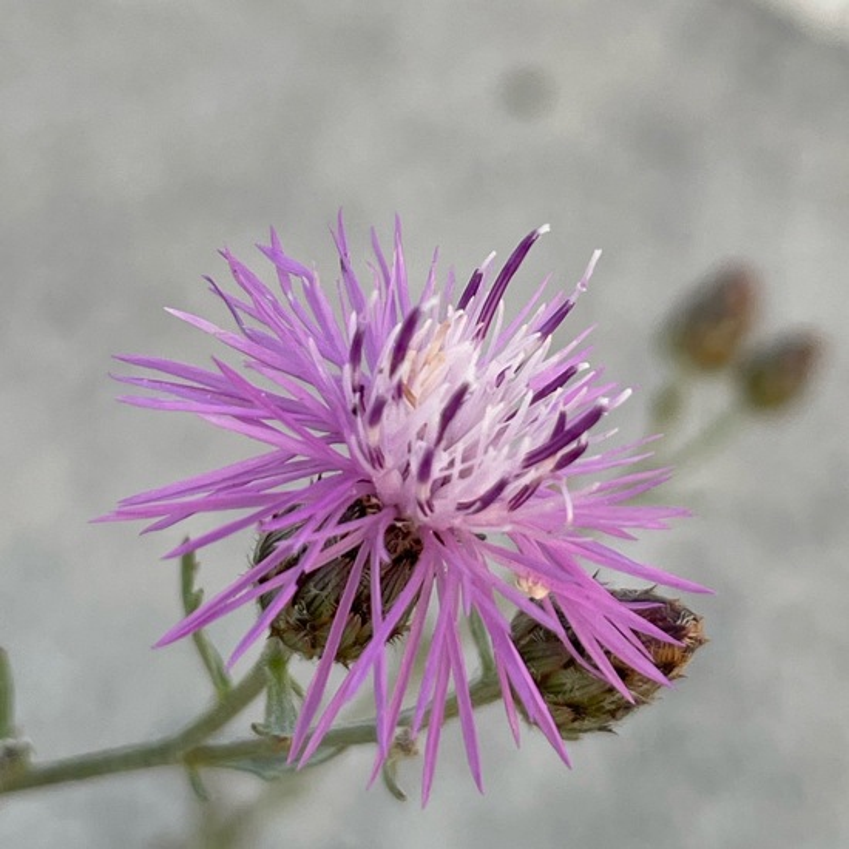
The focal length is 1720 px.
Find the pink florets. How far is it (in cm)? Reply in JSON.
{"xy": [422, 470], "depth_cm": 7.9}
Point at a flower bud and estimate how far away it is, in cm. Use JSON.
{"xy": [591, 690], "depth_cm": 8.4}
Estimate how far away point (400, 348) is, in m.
0.08
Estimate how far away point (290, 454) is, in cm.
7.9
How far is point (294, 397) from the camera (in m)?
0.08
